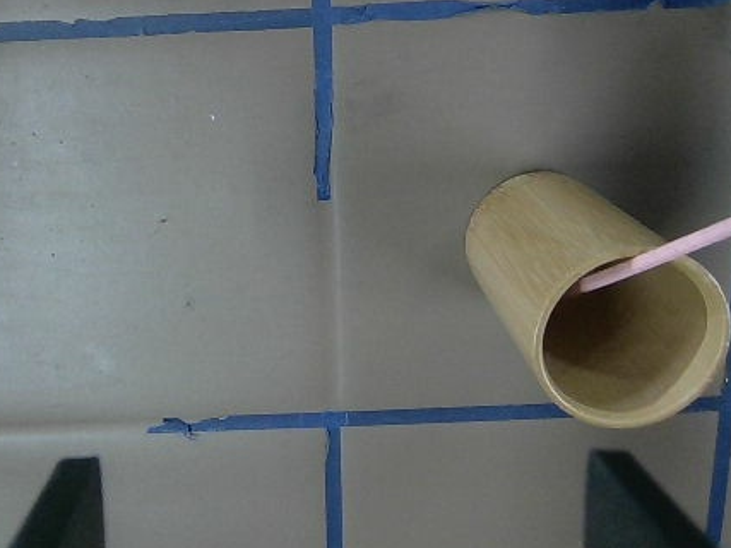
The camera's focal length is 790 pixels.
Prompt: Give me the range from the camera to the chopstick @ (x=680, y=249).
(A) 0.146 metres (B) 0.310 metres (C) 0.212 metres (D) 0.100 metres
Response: (B)

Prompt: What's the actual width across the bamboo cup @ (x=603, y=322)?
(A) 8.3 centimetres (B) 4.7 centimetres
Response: (A)

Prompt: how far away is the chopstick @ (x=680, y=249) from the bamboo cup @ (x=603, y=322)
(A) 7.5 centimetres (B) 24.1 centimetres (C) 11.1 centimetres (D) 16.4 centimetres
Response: (C)

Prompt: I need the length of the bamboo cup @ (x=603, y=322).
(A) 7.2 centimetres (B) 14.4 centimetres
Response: (B)

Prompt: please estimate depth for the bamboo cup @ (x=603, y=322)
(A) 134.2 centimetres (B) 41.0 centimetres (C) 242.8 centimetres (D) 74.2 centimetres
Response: (B)

